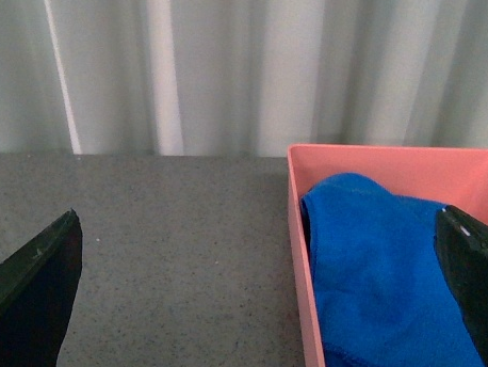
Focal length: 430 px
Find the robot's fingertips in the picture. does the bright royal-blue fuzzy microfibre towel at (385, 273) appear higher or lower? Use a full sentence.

In the picture, the bright royal-blue fuzzy microfibre towel at (385, 273) appears lower than the robot's fingertips.

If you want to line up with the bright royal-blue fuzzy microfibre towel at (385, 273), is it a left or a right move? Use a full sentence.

The side of the gripper that the bright royal-blue fuzzy microfibre towel at (385, 273) is on is the right.

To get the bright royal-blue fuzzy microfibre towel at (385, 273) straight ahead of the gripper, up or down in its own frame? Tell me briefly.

You'd move down.

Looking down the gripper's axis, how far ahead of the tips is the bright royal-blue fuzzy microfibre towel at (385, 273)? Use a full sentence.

Ignoring sideways offset, the bright royal-blue fuzzy microfibre towel at (385, 273) is ahead of the fingertips along the gripper's axis by 173 mm.

